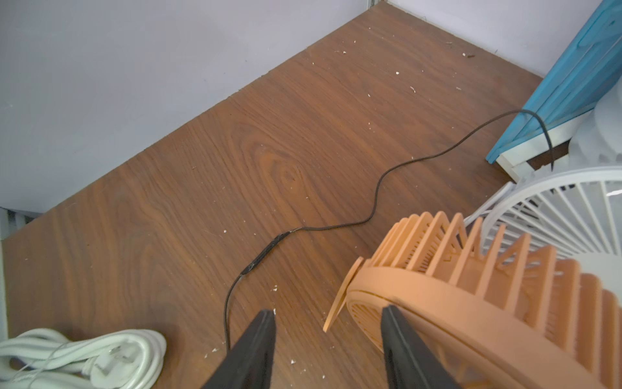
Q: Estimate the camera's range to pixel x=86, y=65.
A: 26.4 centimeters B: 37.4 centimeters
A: A
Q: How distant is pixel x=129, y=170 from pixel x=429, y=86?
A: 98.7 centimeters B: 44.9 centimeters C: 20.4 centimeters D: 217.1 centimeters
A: B
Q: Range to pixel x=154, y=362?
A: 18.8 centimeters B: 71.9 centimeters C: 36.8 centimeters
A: A
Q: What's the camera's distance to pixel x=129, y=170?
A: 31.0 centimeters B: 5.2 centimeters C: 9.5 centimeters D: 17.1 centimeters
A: A
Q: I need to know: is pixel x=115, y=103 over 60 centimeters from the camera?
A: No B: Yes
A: A
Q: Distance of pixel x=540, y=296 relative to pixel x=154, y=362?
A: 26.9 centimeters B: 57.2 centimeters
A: A
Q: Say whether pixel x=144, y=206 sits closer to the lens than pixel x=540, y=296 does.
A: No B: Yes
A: A
